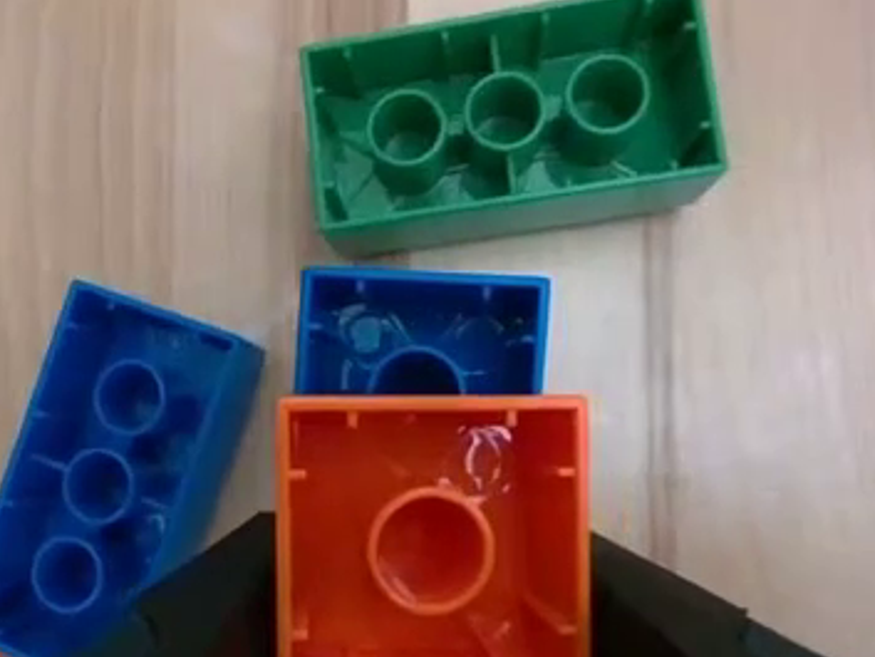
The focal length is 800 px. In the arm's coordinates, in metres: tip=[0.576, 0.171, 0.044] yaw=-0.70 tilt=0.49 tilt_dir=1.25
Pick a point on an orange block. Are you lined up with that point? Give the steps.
Orange block: at (432, 549)
Going straight down, the gripper lands at: (421, 538)
Gap right in the picture ≈ 0.003 m
Gap up in the picture ≈ 0.000 m
Picture right, in the arm's axes = (cos(yaw), sin(yaw)) = (cos(-0.70), sin(-0.70)) = (0.765, -0.644)
Picture up, in the arm's axes = (-sin(yaw), cos(yaw)) = (0.644, 0.765)
Move = gap right × picture right + gap up × picture up = 0.003 × (0.765, -0.644) + 0.000 × (0.644, 0.765) = (0.002, -0.002) m
New position = tip + move = (0.576, 0.171) + (0.002, -0.002) = (0.578, 0.169) m
Length of the move = √(0.002² + (-0.002)²) = 0.003 m
Lined up (within 0.02 m)? 0.003 < 0.02, so yes
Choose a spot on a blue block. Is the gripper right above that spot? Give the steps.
Blue block: at (105, 504)
Going straight down, the gripper lands at: (421, 538)
Gap right in the picture ≈ -0.058 m
Gap up in the picture ≈ 0.002 m
Picture right, in the arm's axes = (cos(yaw), sin(yaw)) = (cos(-0.70), sin(-0.70)) = (0.765, -0.644)
Picture up, in the arm's axes = (-sin(yaw), cos(yaw)) = (0.644, 0.765)
Move = gap right × picture right + gap up × picture up = -0.058 × (0.765, -0.644) + 0.002 × (0.644, 0.765) = (-0.043, 0.039) m
New position = tip + move = (0.576, 0.171) + (-0.043, 0.039) = (0.533, 0.210) m
Length of the move = √((-0.043)² + 0.039²) = 0.058 m
Lined up (within 0.02 m)? 0.058 ≥ 0.02, so no
